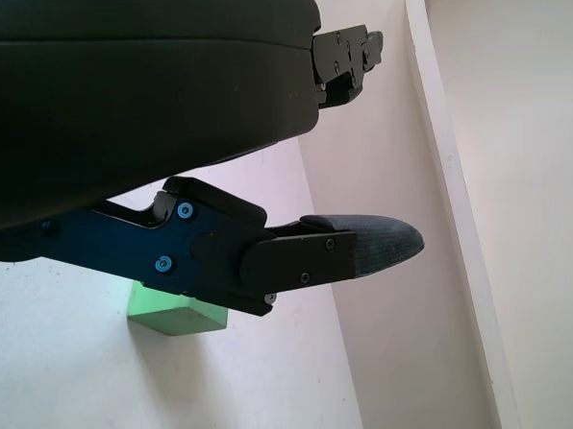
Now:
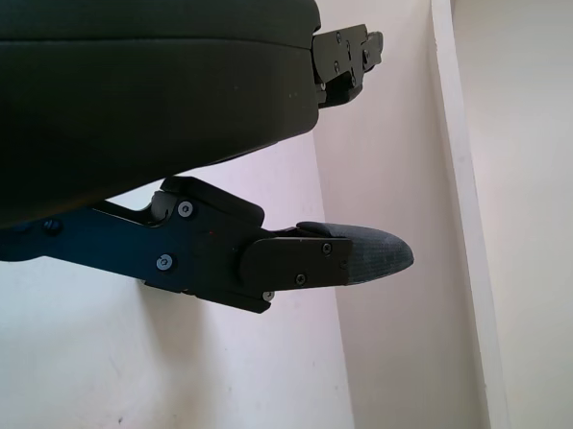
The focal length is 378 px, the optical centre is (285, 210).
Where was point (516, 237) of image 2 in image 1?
[500, 229]
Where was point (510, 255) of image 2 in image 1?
[496, 247]
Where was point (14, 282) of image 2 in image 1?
[3, 359]
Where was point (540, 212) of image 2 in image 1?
[521, 203]
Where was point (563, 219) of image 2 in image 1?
[543, 207]
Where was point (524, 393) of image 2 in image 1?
[521, 379]
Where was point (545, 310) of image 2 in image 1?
[534, 297]
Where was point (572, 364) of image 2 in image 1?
[564, 347]
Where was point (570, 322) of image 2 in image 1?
[559, 307]
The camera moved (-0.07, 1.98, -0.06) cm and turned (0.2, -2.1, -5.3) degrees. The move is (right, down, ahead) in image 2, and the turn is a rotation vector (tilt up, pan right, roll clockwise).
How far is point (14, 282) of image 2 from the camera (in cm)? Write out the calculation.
In image 1: (3, 359)
Lens distortion: small
Without the rotation = (3, 359) rotated by (-0.2, 2.1, 5.3) degrees = (12, 331)
Shift in y = 331 - 282 = 49 px
Pixels from centre = 331 - 210 = 121 px
Depth = (focal length · move down - pixels from centre · move ahead) / shift = (378 · 1.98 - 121 · (-0.06)) / 49 = (748.44 - (-7.26)) / 49 = 755.7 / 49 = 15.4 cm
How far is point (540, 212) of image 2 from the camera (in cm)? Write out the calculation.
In image 1: (521, 203)
Lens distortion: small
Without the rotation = (521, 203) rotated by (-0.2, 2.1, 5.3) degrees = (540, 227)
Shift in y = 227 - 212 = 15 px
Pixels from centre = 227 - 210 = 17 px
Depth = (focal length · move down - pixels from centre · move ahead) / shift = (378 · 1.98 - 17 · (-0.06)) / 15 = (748.44 - (-1.02)) / 15 = 749.46 / 15 = 50.0 cm
